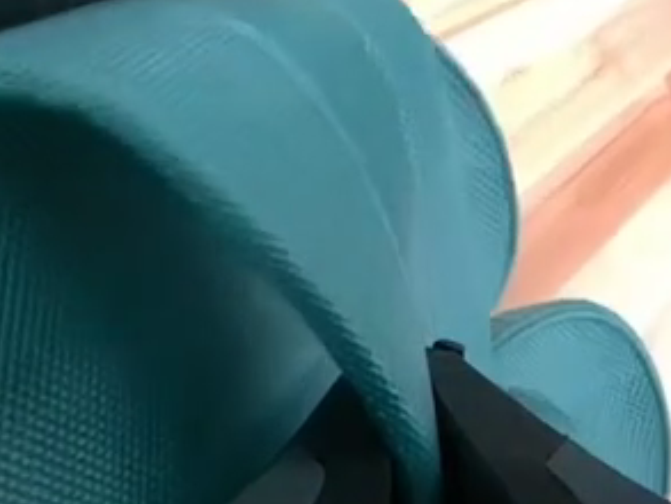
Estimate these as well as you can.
**Question:** What's the as-the-crow-flies distance from the spot at pixel (651, 97) to the spot at pixel (660, 202)? [millimeters]
**Answer:** About 56 mm

**Question:** What's the straight distance from the spot at pixel (33, 264) over to the spot at pixel (516, 1)? [millimeters]
**Answer:** About 276 mm

**Question:** How far off is the spot at pixel (516, 1) from whoever took this picture? [millimeters]
**Answer:** About 328 mm

**Question:** How far off is the spot at pixel (660, 202) from whoever took this picture? [millimeters]
**Answer:** About 365 mm

**Question:** which is deeper the spot at pixel (530, 189) or the spot at pixel (53, 324)
**Answer:** The spot at pixel (530, 189)

**Question:** Who's farther from the camera here, the spot at pixel (651, 97) or the spot at pixel (482, 10)?
**Answer:** The spot at pixel (651, 97)

